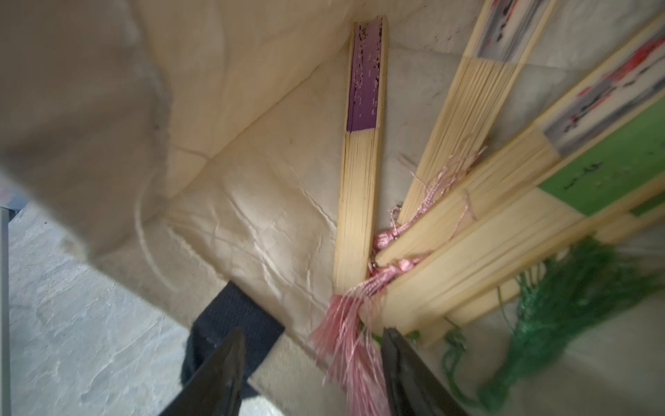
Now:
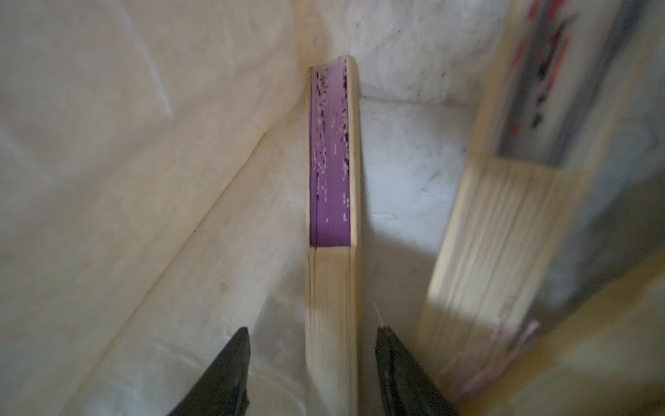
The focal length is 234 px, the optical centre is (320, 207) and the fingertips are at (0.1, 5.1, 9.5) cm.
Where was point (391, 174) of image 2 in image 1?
[407, 94]
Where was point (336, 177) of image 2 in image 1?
[368, 90]
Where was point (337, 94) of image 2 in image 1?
[374, 39]
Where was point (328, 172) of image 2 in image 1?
[363, 87]
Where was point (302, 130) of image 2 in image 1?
[344, 66]
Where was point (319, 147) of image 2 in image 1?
[357, 72]
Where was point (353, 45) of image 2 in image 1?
[390, 12]
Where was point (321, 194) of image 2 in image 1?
[357, 100]
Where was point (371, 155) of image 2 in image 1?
[393, 82]
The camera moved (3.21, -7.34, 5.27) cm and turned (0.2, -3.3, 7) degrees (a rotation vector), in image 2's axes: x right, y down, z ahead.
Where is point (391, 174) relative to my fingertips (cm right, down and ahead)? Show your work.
Match in image 1: (407, 94)
Lens distortion: small, but non-square pixels can throw off triangulation
Depth by eye ≈ 12.7 cm
Right of the camera = (x − centre x) × depth / focal length = (391 − 320) × 12.7 / 234 = 3.9 cm
Down from the camera = (y − centre y) × depth / focal length = (174 − 207) × 12.7 / 234 = -1.8 cm
Offset = (right, down, depth) − fingertips = (3.9, -1.8, 12.7) − (0.1, 5.1, 9.5) = (3.8, -6.9, 3.2) cm
Between the fingers? no
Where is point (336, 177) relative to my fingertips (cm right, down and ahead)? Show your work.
Match in image 1: (368, 90)
Lens distortion: small, but non-square pixels can throw off triangulation
Depth by eye ≈ 12.5 cm
Right of the camera = (x − centre x) × depth / focal length = (336 − 320) × 12.5 / 234 = 0.9 cm
Down from the camera = (y − centre y) × depth / focal length = (177 − 207) × 12.5 / 234 = -1.6 cm
Offset = (right, down, depth) − fingertips = (0.9, -1.6, 12.5) − (0.1, 5.1, 9.5) = (0.8, -6.7, 3.0) cm
Between the fingers? no
